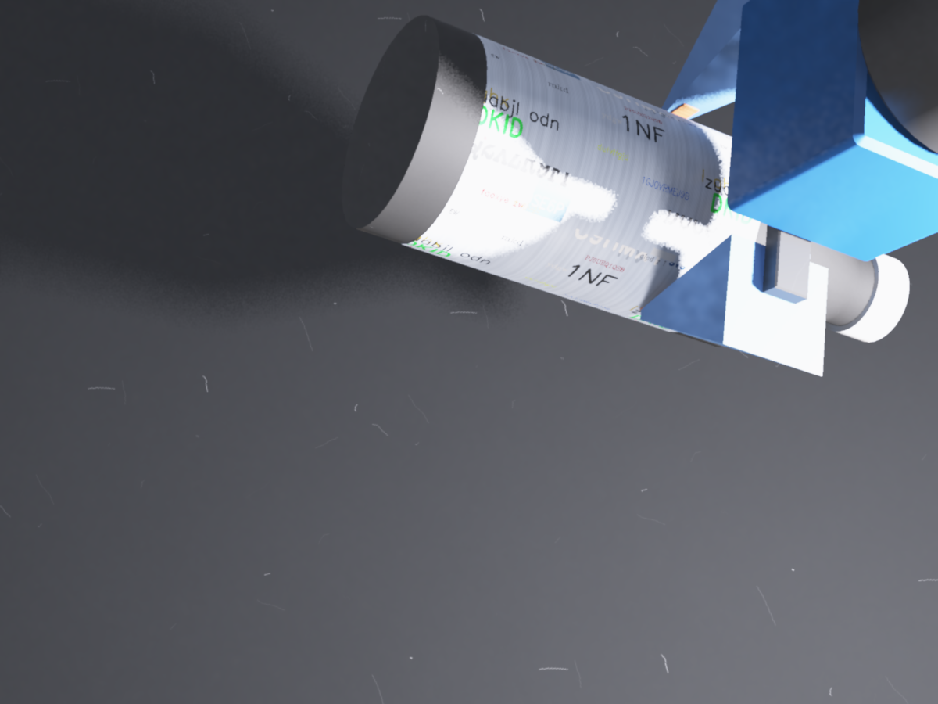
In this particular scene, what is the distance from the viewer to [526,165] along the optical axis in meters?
0.40

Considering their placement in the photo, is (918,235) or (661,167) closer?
(918,235)

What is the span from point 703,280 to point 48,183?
0.47 meters

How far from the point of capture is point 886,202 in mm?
356

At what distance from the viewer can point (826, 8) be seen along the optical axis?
0.35 metres

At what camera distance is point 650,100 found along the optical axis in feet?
2.57

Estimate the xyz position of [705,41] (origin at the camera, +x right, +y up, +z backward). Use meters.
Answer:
(0.071, 0.094, -0.434)

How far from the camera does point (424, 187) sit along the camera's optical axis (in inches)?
15.57

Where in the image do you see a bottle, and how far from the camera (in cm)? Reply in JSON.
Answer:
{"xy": [560, 181], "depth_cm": 40.5}

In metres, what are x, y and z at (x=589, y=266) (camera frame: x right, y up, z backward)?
(0.035, 0.025, -0.422)

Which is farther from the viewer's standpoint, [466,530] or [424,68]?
[466,530]

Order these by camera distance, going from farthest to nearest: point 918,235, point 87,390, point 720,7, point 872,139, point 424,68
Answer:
point 87,390
point 720,7
point 424,68
point 918,235
point 872,139

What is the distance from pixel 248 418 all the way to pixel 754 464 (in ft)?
0.82

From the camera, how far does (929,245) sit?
74.9 cm

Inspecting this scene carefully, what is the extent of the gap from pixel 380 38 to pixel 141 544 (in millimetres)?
307

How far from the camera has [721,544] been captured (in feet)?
2.25

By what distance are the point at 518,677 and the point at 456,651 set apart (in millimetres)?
31

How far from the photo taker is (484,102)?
395 millimetres
